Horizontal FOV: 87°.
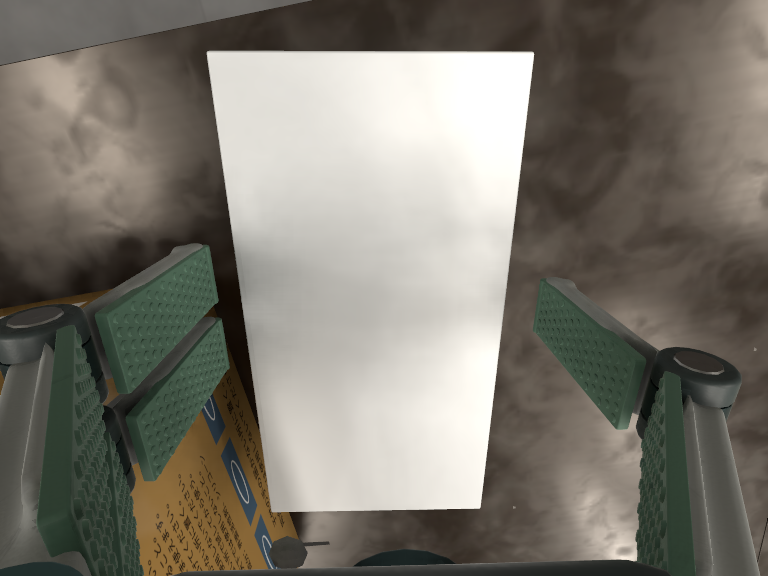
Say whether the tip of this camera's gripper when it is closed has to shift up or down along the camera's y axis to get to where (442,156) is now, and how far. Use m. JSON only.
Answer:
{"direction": "up", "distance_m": 0.064}

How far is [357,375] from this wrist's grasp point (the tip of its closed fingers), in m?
0.04

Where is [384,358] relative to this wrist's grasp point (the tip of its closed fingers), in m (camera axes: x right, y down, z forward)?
(0.002, 0.022, 0.019)

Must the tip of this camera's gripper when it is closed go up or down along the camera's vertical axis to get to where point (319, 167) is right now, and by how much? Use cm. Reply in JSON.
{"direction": "up", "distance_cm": 6.0}

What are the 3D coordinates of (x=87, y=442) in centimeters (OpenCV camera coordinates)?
(-5.7, 3.0, 7.8)

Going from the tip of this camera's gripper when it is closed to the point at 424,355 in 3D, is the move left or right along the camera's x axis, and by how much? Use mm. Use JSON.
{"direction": "right", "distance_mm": 21}

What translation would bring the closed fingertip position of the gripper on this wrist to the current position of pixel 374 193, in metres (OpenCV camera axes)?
(-0.002, -0.050, -0.010)

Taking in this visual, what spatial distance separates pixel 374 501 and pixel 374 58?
21.9 centimetres

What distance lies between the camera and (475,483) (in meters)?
0.23

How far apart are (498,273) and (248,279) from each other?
0.11 metres

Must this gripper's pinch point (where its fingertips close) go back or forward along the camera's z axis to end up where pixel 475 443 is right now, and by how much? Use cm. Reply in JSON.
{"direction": "forward", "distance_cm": 3.9}

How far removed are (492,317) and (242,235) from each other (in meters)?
0.12

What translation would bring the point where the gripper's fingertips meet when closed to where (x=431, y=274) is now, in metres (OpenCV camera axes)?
(0.023, -0.018, 0.004)

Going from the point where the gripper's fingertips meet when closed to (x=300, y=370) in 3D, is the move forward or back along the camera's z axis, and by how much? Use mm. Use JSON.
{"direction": "forward", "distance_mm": 21}

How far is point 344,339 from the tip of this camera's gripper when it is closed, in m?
0.03

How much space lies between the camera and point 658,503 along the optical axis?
0.08 meters

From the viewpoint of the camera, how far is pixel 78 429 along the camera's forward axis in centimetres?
7.2

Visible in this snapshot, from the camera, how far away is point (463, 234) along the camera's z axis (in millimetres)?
173

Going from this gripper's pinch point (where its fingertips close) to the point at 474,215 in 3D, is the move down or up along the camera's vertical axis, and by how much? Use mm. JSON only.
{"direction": "up", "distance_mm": 42}

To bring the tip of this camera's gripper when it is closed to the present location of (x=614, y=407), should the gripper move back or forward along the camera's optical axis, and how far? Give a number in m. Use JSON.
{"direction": "back", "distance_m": 0.049}
